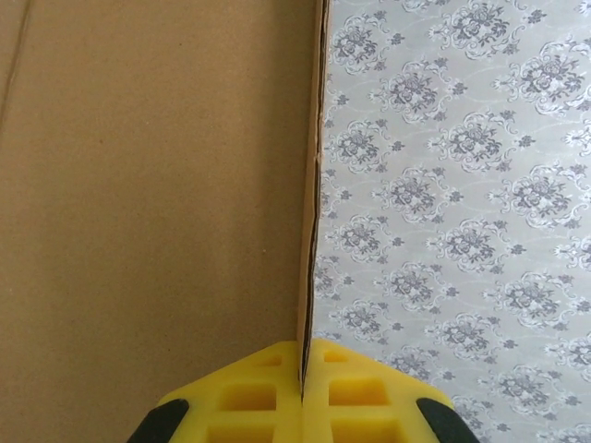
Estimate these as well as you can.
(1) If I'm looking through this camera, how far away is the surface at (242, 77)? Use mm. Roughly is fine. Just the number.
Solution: 156
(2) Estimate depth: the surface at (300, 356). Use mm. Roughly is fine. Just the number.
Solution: 78
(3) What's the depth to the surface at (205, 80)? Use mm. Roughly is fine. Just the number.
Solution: 163
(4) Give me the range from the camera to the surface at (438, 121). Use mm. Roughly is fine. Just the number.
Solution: 397
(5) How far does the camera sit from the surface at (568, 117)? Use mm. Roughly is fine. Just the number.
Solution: 348
